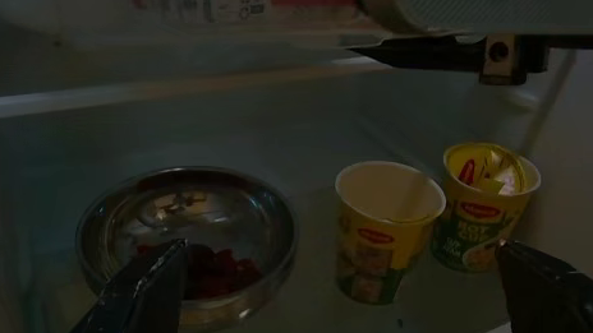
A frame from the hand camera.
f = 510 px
Length of the open yellow noodle cup at (387,226) in m?
0.119 m
Looking at the open yellow noodle cup at (387,226), how wide is it in m?
0.071 m
In terms of depth, which comes first from the camera: the open yellow noodle cup at (387,226) or the foil lid at (485,170)?
the open yellow noodle cup
